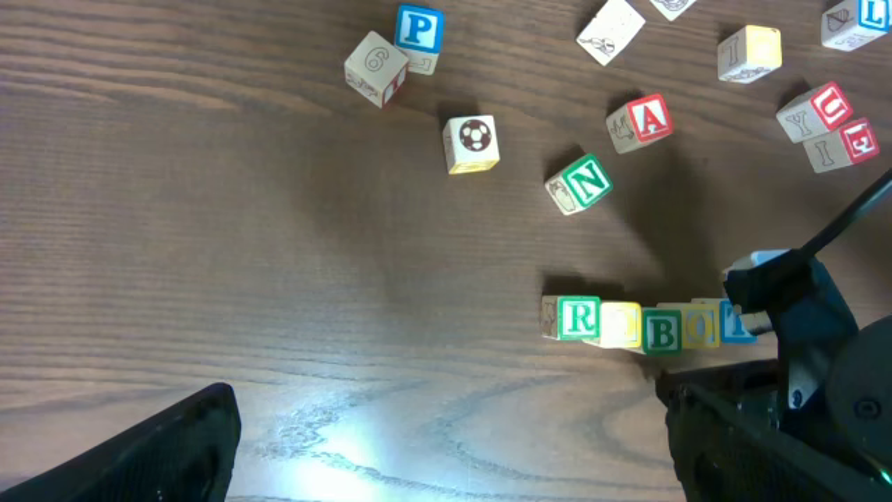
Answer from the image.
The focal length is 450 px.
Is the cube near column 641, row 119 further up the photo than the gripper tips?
Yes.
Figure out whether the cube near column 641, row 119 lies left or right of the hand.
To grasp the cube near column 641, row 119, the jaws have to slide right.
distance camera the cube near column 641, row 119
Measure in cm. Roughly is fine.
From where the picture was taken, the cube near column 641, row 119 is about 32 cm away.
